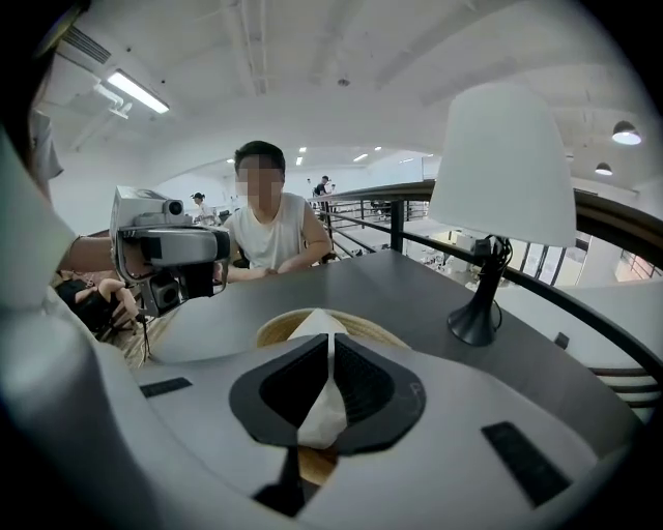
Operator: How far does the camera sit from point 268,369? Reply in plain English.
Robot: That's 0.06 m.
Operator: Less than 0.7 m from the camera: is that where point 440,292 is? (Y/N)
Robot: Y
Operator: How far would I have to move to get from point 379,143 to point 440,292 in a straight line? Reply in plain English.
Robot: Straight line: 3.59 m.
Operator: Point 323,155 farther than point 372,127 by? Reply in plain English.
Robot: Something like 1.65 m.
